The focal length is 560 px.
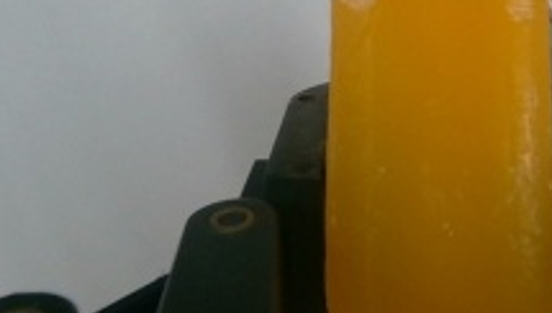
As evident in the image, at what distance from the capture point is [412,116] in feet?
0.23

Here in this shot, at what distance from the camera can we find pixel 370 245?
0.07 m

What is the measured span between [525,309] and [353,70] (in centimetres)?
3.8

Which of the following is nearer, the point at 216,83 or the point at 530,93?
the point at 530,93

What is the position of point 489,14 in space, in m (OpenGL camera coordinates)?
(0.028, 0.019, -0.069)

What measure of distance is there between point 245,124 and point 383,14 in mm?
157

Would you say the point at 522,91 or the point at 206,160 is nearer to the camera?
the point at 522,91

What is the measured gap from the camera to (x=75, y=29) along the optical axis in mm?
243

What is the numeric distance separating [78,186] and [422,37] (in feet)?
0.62

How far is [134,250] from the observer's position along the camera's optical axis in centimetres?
22.6

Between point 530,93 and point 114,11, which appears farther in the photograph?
point 114,11

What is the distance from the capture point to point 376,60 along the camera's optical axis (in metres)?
0.07

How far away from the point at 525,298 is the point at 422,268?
0.044 feet

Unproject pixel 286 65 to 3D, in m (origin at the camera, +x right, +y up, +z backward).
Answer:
(0.005, 0.037, -0.228)

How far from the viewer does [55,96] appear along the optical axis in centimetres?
23.9

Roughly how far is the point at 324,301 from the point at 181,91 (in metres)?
0.16

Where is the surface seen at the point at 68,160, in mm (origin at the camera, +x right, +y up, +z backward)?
(-79, 0, -235)

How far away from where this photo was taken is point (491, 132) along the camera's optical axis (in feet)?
0.23

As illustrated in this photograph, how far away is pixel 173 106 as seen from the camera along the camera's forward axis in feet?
0.76

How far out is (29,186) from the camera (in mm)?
235
